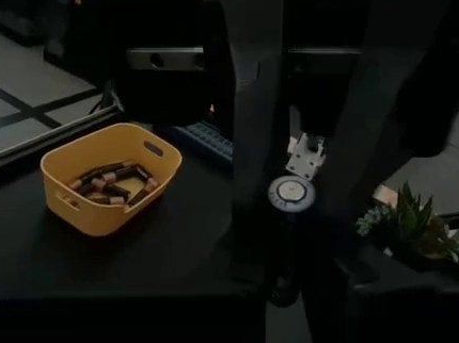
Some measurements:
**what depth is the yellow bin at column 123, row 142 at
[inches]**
18.3 in

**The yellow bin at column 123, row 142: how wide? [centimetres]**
15.8 cm

